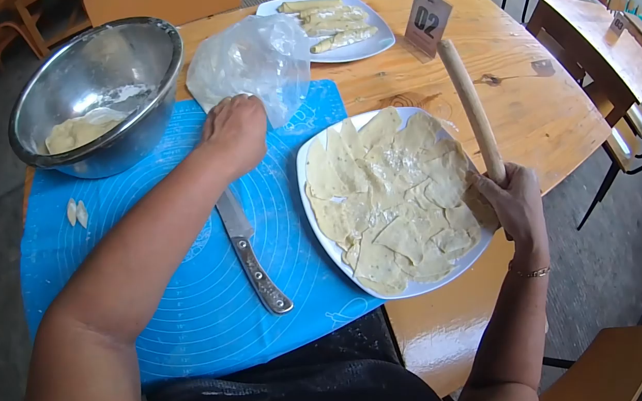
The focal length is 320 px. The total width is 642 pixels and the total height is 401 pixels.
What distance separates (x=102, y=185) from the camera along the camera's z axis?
1.166 ft

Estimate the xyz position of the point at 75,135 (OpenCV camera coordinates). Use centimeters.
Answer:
(-32.8, -8.5, 32.7)

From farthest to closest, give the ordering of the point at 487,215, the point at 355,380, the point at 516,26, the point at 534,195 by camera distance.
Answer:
the point at 516,26, the point at 487,215, the point at 534,195, the point at 355,380

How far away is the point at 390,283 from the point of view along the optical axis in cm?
32.0

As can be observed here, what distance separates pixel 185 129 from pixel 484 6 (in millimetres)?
831

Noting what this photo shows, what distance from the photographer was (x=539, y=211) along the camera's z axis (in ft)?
1.020

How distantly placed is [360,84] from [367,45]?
10.8 centimetres

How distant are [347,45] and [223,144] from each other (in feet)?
1.041

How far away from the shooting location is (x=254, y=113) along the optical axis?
0.342m

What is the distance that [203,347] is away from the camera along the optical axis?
28.8cm

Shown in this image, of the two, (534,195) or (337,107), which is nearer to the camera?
(534,195)

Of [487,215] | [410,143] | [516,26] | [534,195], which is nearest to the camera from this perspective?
[534,195]

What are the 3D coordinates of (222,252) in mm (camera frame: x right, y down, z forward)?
(-108, 58, 337)

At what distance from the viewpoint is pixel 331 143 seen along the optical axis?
39.5 cm

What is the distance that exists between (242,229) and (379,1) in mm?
591

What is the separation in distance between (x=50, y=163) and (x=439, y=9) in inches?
23.48

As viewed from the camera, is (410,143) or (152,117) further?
(410,143)

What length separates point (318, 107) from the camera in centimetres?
44.2

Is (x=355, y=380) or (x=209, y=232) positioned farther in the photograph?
(x=209, y=232)

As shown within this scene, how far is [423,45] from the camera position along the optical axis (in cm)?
51.8

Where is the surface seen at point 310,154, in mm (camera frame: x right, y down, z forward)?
(-12, -54, 376)

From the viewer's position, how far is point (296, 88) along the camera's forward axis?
41.9 centimetres

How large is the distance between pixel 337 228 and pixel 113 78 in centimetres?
44.4
